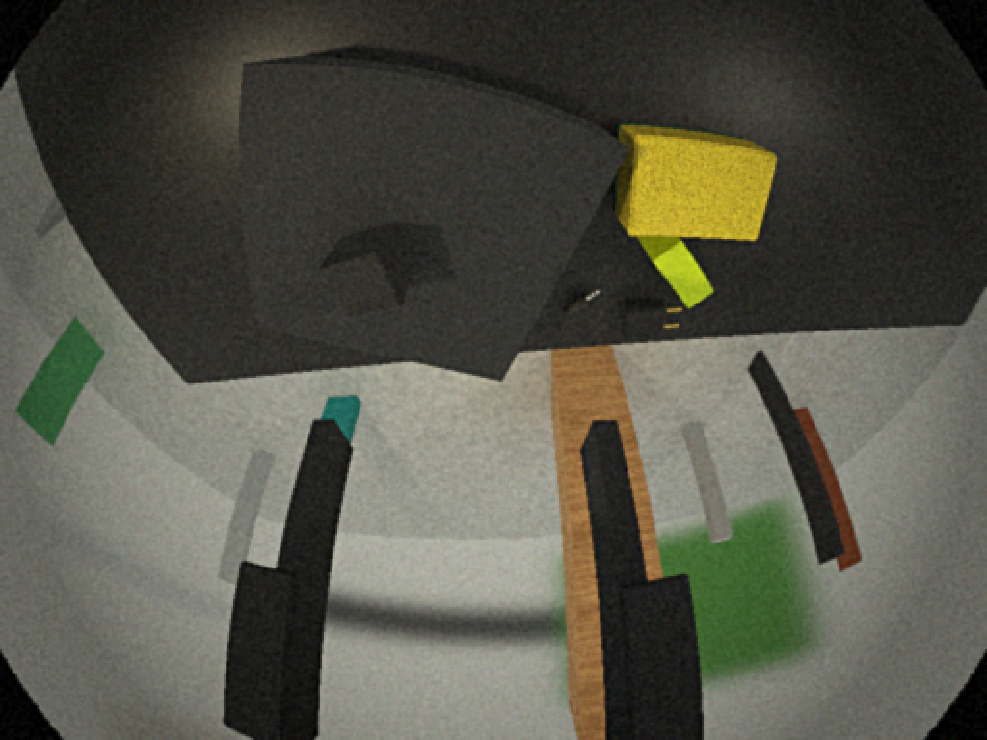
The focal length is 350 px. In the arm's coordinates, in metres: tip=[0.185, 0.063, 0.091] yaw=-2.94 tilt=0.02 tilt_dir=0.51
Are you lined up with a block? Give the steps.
Block: at (677, 268)
Where the gripper would land: (476, 253)
Offset right in the image ≈ 0.137 m
Offset up in the image ≈ -0.017 m
Image right, in the arm's axes = (cos(yaw), sin(yaw)) = (cos(-2.94), sin(-2.94)) = (-0.980, -0.200)
Image up, in the arm's axes = (-sin(yaw), cos(yaw)) = (0.200, -0.980)
Move = offset right × image right + offset up × image up = 0.137 × (-0.980, -0.200) + (-0.017) × (0.200, -0.980) = (-0.138, -0.011) m
Goal = tip + move = (0.185, 0.063) + (-0.138, -0.011) = (0.047, 0.052) m
Distance to move = √((-0.138)² + (-0.011)²) = 0.138 m
Lined up (within 0.02 m)? 0.138 ≥ 0.02, so no
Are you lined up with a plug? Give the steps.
Plug: at (579, 303)
Where the gripper would land: (476, 253)
Offset right in the image ≈ 0.080 m
Offset up in the image ≈ -0.075 m
Image right, in the arm's axes = (cos(yaw), sin(yaw)) = (cos(-2.94), sin(-2.94)) = (-0.980, -0.200)
Image up, in the arm's axes = (-sin(yaw), cos(yaw)) = (0.200, -0.980)
Move = offset right × image right + offset up × image up = 0.080 × (-0.980, -0.200) + (-0.075) × (0.200, -0.980) = (-0.093, 0.057) m
Goal = tip + move = (0.185, 0.063) + (-0.093, 0.057) = (0.092, 0.120) m
Distance to move = √((-0.093)² + 0.057²) = 0.109 m
Lined up (within 0.02 m)? 0.109 ≥ 0.02, so no
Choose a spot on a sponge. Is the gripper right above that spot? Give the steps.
Sponge: at (691, 184)
Where the gripper would land: (476, 253)
Offset right in the image ≈ 0.127 m
Offset up in the image ≈ 0.047 m
Image right, in the arm's axes = (cos(yaw), sin(yaw)) = (cos(-2.94), sin(-2.94)) = (-0.980, -0.200)
Image up, in the arm's axes = (-sin(yaw), cos(yaw)) = (0.200, -0.980)
Move = offset right × image right + offset up × image up = 0.127 × (-0.980, -0.200) + 0.047 × (0.200, -0.980) = (-0.115, -0.071) m
Goal = tip + move = (0.185, 0.063) + (-0.115, -0.071) = (0.070, -0.008) m
Distance to move = √((-0.115)² + (-0.071)²) = 0.135 m
Lined up (within 0.02 m)? 0.135 ≥ 0.02, so no
